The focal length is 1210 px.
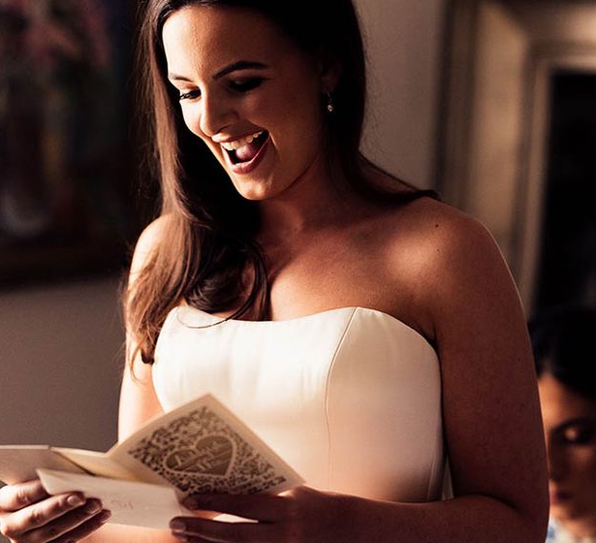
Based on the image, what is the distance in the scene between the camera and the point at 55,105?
8.33ft

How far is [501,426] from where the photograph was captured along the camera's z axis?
146 cm

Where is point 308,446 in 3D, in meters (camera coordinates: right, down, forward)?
(0.01, 0.22, 1.53)

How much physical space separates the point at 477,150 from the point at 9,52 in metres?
1.49

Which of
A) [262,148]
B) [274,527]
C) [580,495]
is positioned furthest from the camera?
[580,495]

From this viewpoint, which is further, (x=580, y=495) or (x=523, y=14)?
(x=523, y=14)

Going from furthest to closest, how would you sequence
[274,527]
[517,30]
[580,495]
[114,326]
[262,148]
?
[517,30] > [114,326] > [580,495] > [262,148] > [274,527]

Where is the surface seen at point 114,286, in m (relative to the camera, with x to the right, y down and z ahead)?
(-0.42, 0.03, 2.81)

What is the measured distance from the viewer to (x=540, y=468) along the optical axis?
4.87 feet

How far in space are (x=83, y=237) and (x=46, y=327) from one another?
216 mm

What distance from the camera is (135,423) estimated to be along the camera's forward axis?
1.77 m

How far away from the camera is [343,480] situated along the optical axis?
1.54 m

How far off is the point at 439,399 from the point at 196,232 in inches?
17.6

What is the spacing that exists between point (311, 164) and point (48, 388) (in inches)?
47.6

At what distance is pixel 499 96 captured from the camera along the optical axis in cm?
337

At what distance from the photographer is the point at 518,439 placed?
1.47m

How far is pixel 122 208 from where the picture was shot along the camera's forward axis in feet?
9.10

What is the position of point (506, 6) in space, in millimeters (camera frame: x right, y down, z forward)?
(567, -721, 3308)

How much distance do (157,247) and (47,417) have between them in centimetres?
97

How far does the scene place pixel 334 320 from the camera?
152cm

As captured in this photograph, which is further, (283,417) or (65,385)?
(65,385)

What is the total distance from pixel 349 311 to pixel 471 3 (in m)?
2.02

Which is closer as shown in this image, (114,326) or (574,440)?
(574,440)
